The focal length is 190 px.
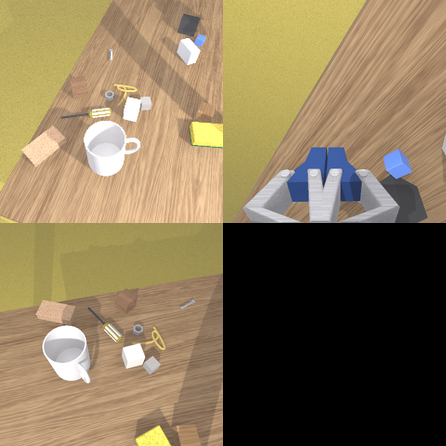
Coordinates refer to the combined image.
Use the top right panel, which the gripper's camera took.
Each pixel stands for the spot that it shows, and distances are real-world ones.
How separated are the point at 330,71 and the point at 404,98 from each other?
96 mm

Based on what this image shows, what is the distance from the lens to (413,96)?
0.221m

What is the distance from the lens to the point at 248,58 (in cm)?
95.9

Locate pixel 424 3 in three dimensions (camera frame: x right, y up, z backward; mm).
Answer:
(83, 98, -166)

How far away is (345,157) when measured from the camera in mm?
110

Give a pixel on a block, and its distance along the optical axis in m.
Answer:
[405,199], 0.278 m

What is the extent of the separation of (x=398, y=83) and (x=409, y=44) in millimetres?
44

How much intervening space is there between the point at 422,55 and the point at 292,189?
7.04 inches

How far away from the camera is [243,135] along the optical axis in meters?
1.266

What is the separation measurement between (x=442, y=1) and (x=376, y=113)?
13.4 centimetres

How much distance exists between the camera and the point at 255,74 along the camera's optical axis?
100.9 centimetres

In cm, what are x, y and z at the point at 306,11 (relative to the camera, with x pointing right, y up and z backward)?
(-11.7, 43.5, -81.9)

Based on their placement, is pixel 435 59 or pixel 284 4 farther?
pixel 284 4

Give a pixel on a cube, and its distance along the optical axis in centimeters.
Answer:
[397,164], 25.6 centimeters

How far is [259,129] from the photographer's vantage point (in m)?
1.228

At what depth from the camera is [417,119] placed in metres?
0.240

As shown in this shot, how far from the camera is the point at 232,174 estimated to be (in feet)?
4.979
